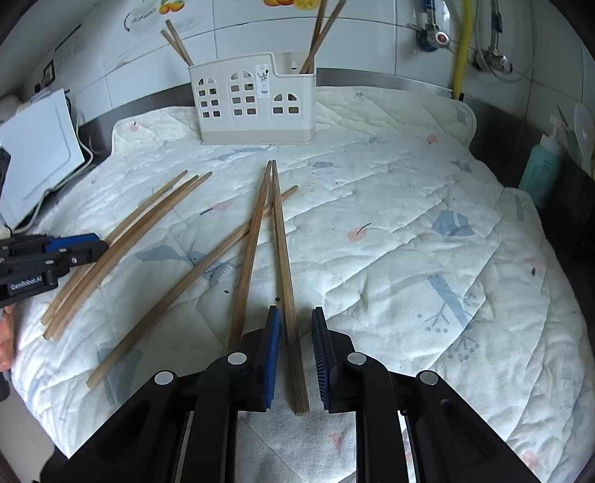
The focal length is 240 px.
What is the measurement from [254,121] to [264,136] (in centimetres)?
2.8

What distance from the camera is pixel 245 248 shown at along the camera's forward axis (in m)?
0.17

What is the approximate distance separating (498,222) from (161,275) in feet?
1.02

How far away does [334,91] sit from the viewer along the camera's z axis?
1.133ft

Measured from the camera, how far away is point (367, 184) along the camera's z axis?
9.28 inches

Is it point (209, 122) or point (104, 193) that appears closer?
point (104, 193)

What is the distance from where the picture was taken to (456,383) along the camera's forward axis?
0.289 ft

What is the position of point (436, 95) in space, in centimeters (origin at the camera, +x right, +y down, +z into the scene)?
(24.3, -25.9, 30.9)

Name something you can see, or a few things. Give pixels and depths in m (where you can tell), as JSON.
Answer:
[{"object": "darker chopstick", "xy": [284, 270], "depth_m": 0.147}, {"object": "white appliance", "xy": [34, 153]}, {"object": "teal bottle", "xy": [541, 169]}, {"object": "quilted mat", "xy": [430, 231], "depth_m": 0.177}, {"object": "yellow hose", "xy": [463, 40]}]

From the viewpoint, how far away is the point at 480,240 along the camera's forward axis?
167 mm

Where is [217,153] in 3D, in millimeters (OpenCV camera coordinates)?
(-116, -130, 320)

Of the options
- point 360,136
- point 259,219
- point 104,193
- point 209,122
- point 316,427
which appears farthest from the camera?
point 360,136

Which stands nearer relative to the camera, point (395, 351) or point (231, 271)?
point (395, 351)

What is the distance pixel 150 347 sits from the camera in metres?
0.11

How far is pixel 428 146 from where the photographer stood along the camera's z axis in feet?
1.12

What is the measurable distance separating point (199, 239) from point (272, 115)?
0.23 metres

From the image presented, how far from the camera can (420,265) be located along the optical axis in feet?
0.49

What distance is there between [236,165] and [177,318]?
21.0 cm
